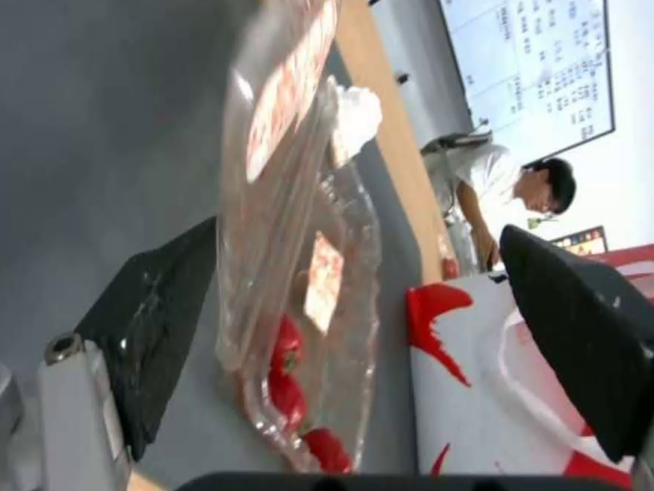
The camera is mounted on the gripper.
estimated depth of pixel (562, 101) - 281.3 centimetres
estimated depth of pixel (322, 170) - 31.2 centimetres
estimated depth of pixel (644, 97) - 244.7 centimetres
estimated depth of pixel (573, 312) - 9.1 centimetres
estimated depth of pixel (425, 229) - 69.0 centimetres
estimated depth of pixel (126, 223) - 15.1 centimetres
